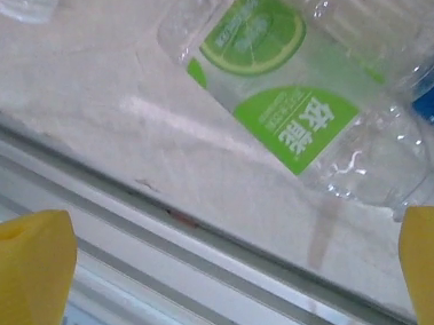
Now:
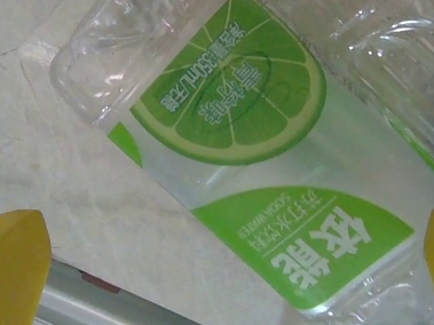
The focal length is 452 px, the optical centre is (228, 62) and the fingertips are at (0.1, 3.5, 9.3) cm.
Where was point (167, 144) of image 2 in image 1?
[218, 66]
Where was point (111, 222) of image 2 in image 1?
[190, 160]
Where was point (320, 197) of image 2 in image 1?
[302, 92]
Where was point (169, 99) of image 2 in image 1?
[219, 40]
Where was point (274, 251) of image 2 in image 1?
[279, 129]
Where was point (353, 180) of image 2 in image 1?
[321, 80]
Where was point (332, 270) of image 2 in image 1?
[313, 140]
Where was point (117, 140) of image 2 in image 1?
[192, 71]
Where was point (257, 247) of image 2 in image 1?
[269, 128]
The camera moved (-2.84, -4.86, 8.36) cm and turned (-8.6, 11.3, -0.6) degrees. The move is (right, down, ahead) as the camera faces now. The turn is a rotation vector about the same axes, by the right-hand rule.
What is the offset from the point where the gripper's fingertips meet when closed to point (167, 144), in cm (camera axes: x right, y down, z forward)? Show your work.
Same point in image 1: (218, 66)
Lens distortion: small
Corrected for the turn = (218, 66) rotated by (8.6, -11.3, 0.6) degrees = (127, -4)
Parallax in y = -4 - 144 = -148 px
Pixels from centre = -4 - 62 = -66 px
Depth = (focal length * move down - pixels from centre * move ahead) / parallax = (452 * (-4.86) - (-66) * 8.36) / (-148) = (-2196.72 - (-551.76)) / (-148) = -1644.96 / (-148) = 11.1 cm
Right of the camera = (x - centre x) * depth / focal length = (167 - 228) * 11.1 / 452 = -1.5 cm
Down from the camera = (y - centre y) * depth / focal length = (144 - 62) * 11.1 / 452 = 2.0 cm
From the fingertips = (right, down, depth) - fingertips = (-1.5, 2.0, 11.1) - (0.1, 3.5, 9.3) = (-1.6, -1.5, 1.8) cm
If I closed now, would that point be between the fingertips? no
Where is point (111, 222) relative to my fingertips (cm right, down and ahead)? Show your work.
Same point in image 1: (190, 160)
Lens distortion: small
Corrected for the turn = (190, 160) rotated by (8.6, -11.3, 0.6) degrees = (98, 92)
Parallax in y = 92 - 222 = -130 px
Pixels from centre = 92 - 62 = 30 px
Depth = (focal length * move down - pixels from centre * move ahead) / parallax = (452 * (-4.86) - 30 * 8.36) / (-130) = (-2196.72 - 250.8) / (-130) = -2447.52 / (-130) = 18.8 cm
Right of the camera = (x - centre x) * depth / focal length = (111 - 228) * 18.8 / 452 = -4.9 cm
Down from the camera = (y - centre y) * depth / focal length = (222 - 62) * 18.8 / 452 = 6.7 cm
From the fingertips = (right, down, depth) - fingertips = (-4.9, 6.7, 18.8) - (0.1, 3.5, 9.3) = (-5.0, 3.2, 9.5) cm
If I closed now, would that point be between the fingertips? no
